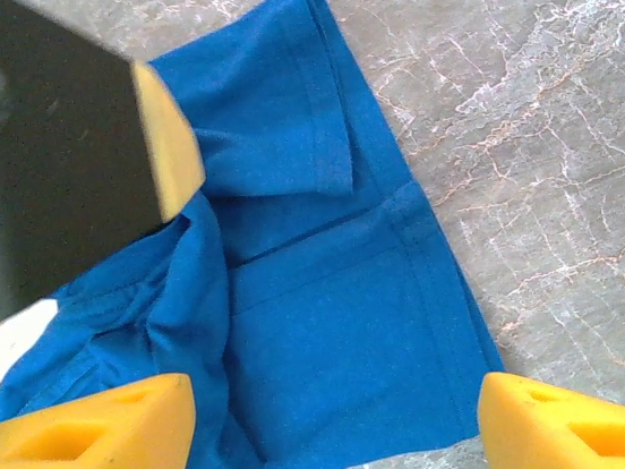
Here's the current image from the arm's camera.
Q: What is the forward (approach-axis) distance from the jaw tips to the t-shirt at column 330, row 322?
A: 10.0 cm
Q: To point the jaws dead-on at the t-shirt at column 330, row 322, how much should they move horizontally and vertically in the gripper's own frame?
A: 0.2 cm left and 5.9 cm down
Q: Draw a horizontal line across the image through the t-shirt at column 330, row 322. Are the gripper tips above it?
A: no
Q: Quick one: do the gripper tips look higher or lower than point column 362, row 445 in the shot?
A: higher
